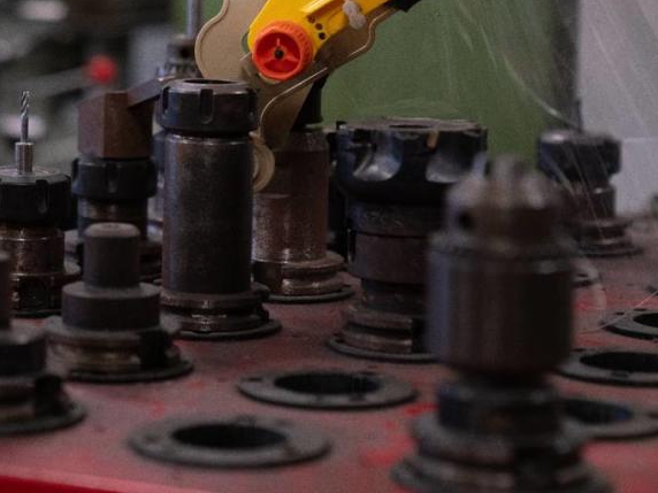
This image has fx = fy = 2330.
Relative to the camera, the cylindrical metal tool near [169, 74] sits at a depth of 1.39m.
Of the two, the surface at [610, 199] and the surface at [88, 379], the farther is the surface at [610, 199].
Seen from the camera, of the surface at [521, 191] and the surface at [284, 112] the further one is the surface at [284, 112].
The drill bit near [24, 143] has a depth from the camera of 1.27m.
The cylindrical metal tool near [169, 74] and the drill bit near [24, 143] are 0.15m apart.
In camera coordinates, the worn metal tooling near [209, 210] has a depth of 1.23m.
